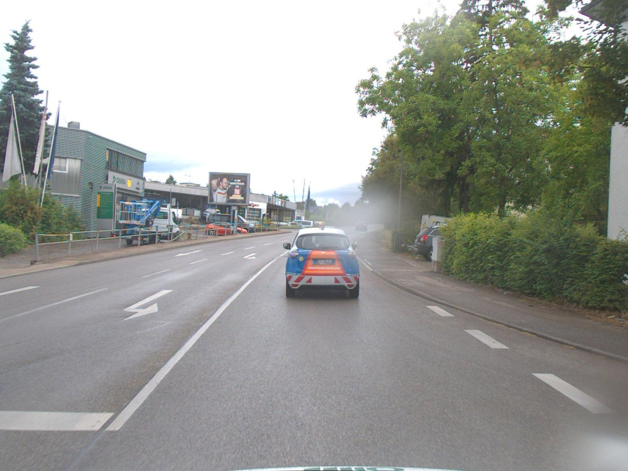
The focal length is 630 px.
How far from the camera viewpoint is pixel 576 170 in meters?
29.1

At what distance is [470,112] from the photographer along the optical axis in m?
36.3

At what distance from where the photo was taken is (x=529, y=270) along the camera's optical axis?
15.0m

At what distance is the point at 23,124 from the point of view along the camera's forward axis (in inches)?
1434

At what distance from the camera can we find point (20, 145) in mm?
36654

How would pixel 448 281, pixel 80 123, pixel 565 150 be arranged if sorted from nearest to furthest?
pixel 448 281
pixel 565 150
pixel 80 123

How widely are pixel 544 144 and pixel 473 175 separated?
7.04m

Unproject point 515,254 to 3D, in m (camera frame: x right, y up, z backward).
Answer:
(4.93, -0.45, -15.45)

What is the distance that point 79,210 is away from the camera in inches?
1703

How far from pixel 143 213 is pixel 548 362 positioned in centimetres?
3146

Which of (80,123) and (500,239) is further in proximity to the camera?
(80,123)

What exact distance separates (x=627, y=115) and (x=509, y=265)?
5.27m

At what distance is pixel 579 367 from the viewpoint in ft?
24.2

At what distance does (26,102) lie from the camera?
3592 centimetres

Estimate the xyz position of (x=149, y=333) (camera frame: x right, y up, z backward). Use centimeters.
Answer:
(-244, -137, -941)

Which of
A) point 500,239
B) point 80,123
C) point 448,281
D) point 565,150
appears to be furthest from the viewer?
point 80,123

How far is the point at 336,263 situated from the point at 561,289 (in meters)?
4.92

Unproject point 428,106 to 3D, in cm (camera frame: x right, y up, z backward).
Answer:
(660, 708, -3653)

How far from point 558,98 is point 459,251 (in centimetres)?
1651

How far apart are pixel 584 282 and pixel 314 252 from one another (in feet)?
18.3

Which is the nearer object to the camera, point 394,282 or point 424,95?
point 394,282

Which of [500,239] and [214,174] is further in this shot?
[214,174]

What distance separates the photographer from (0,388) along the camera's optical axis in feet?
20.3
